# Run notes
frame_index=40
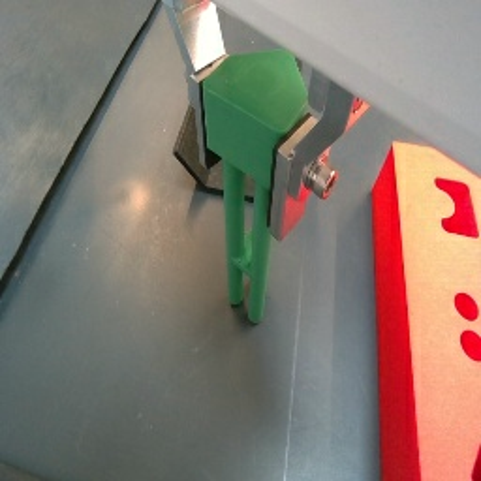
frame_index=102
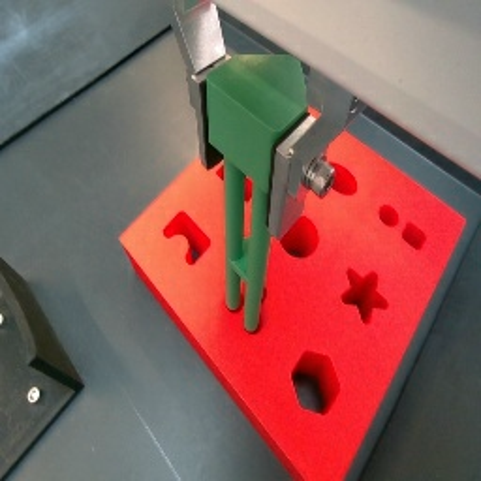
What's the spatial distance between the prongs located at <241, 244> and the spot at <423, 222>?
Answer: About 7.4 inches
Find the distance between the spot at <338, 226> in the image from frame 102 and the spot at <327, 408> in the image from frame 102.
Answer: About 4.7 inches
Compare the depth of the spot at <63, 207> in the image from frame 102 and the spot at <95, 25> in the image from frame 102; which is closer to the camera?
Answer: The spot at <63, 207> in the image from frame 102
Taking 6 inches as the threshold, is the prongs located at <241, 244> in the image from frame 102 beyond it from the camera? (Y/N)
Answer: Y
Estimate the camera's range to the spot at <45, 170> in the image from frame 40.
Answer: About 11.2 inches
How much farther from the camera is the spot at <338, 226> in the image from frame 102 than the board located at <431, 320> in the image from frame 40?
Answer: 3.3 inches
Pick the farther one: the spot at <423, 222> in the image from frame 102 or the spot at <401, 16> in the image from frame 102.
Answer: The spot at <423, 222> in the image from frame 102
